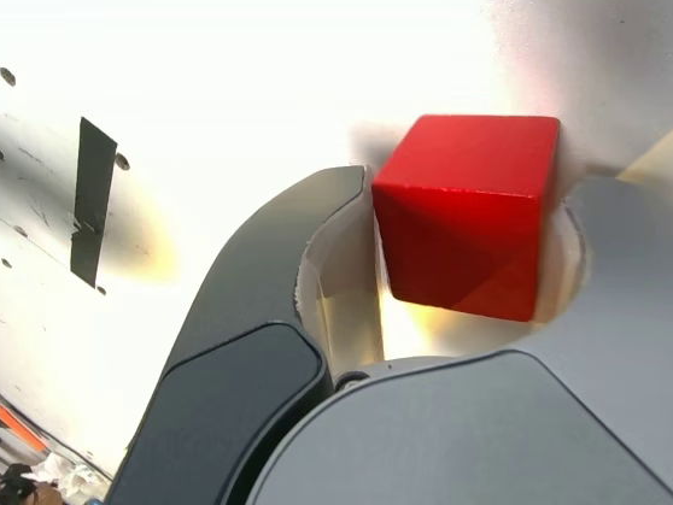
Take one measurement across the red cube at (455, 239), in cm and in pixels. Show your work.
True size ≈ 5.4 cm
Edges: (446, 308), (474, 115)
Size in pixels = √((474 − 446)² + (308 − 115)²) = 195 px
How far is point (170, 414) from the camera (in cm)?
6.4
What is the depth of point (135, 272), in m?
0.279
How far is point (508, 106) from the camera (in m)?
0.132
